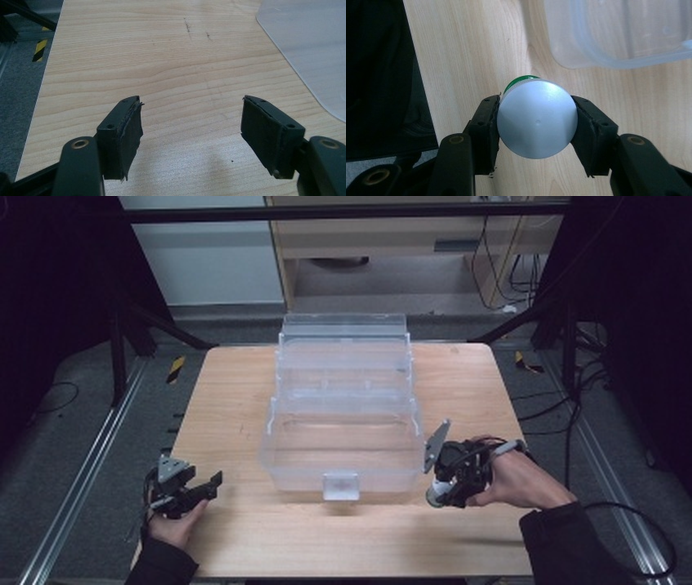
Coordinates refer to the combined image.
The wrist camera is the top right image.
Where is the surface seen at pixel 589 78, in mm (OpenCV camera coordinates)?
(88, -24, 221)

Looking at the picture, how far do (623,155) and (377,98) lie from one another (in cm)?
32.2

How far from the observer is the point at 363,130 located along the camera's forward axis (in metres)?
0.277

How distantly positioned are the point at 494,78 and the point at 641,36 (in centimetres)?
18.9

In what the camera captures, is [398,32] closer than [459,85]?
No

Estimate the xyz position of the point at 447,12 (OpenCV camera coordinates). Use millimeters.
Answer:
(-82, -99, 205)

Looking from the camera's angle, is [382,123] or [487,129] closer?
[487,129]

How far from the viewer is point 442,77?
0.695ft

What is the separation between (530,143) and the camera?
87 millimetres

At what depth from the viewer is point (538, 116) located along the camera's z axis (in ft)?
0.280

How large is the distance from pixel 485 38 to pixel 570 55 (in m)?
0.104

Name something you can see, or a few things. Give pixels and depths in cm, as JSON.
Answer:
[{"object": "bottle", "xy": [538, 118], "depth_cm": 8.5}]

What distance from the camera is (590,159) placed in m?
0.075

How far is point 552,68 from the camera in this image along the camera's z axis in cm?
21.7

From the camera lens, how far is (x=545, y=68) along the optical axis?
216mm

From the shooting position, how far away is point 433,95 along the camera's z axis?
8.40 inches

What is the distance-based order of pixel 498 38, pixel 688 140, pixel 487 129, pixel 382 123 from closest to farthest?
pixel 487 129
pixel 498 38
pixel 688 140
pixel 382 123

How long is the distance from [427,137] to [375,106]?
109 mm
